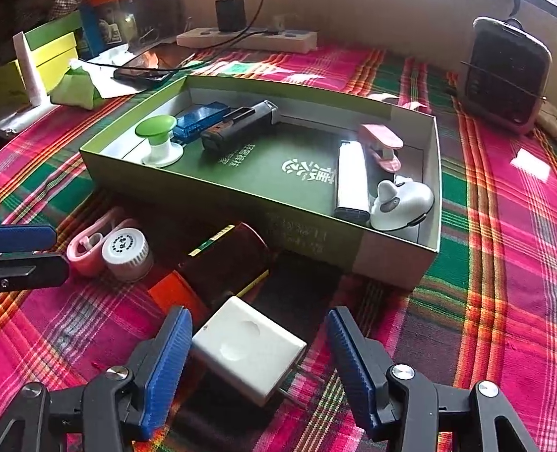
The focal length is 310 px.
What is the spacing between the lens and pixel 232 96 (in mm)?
279

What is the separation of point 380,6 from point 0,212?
63.7 centimetres

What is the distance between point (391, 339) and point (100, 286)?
0.536 feet

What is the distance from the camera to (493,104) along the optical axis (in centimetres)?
29.0

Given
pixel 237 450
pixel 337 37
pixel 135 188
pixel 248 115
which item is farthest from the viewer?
pixel 337 37

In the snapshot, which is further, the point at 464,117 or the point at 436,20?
the point at 436,20

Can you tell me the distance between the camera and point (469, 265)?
0.545 feet

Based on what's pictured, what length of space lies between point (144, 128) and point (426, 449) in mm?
245

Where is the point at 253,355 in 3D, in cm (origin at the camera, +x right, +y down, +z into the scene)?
(-0.9, 4.9, 10.9)

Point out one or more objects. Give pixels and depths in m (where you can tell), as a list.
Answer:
- small heater (506, 73)
- white charger plug (251, 353): 0.110 m
- pink clip (87, 244): 0.158 m
- green box (308, 226): 0.151 m
- red cap (179, 292): 0.126 m
- black adapter (231, 15): 0.450 m

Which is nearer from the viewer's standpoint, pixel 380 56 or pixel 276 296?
pixel 276 296

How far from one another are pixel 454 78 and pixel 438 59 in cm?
5.6

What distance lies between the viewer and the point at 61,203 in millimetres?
205

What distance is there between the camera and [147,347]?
8.5 cm

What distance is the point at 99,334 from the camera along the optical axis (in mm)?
135

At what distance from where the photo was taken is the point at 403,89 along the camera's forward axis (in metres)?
0.351

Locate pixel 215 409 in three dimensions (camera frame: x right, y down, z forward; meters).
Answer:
(-0.027, 0.081, 0.115)

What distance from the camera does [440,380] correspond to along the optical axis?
12.1 cm
